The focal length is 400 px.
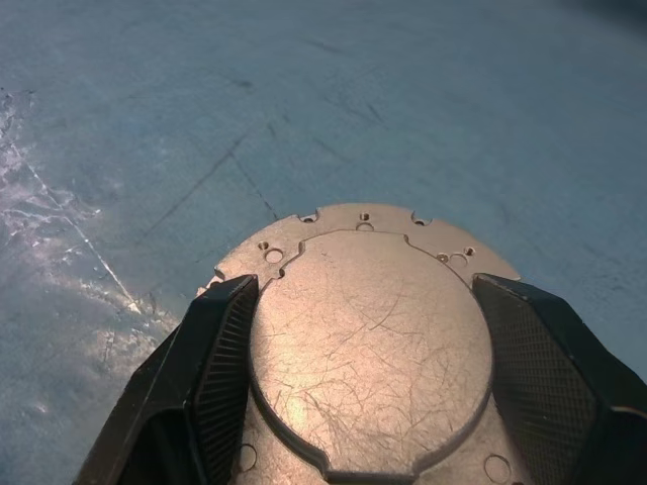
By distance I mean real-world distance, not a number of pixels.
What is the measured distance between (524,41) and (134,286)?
0.925 ft

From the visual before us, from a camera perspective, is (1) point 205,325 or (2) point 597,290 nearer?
(1) point 205,325

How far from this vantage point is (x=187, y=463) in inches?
2.49

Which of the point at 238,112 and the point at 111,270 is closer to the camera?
the point at 111,270

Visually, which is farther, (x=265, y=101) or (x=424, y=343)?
(x=265, y=101)

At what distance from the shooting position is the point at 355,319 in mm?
93

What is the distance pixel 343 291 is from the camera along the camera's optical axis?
0.098 m

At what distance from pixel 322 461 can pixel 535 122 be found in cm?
21.1

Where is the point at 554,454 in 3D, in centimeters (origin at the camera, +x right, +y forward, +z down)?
(4.0, 6.8, 3.6)

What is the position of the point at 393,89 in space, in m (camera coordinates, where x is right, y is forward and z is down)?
(0.042, 0.225, -0.087)

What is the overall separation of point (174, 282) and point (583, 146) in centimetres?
21.1

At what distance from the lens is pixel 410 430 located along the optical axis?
0.254ft

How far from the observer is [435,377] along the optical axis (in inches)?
3.30

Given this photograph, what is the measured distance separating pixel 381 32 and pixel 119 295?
0.226 m

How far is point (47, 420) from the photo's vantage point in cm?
11.8

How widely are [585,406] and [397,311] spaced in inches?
1.60

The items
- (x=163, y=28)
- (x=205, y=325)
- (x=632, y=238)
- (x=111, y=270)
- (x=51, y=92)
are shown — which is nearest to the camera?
(x=205, y=325)

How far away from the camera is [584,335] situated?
71 mm

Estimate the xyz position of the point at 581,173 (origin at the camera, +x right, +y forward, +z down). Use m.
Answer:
(0.128, 0.195, -0.034)

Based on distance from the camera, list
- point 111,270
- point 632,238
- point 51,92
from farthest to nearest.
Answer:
point 51,92
point 632,238
point 111,270

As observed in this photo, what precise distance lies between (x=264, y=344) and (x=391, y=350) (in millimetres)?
28

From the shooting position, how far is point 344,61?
0.780 ft

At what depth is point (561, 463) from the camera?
6.7 centimetres
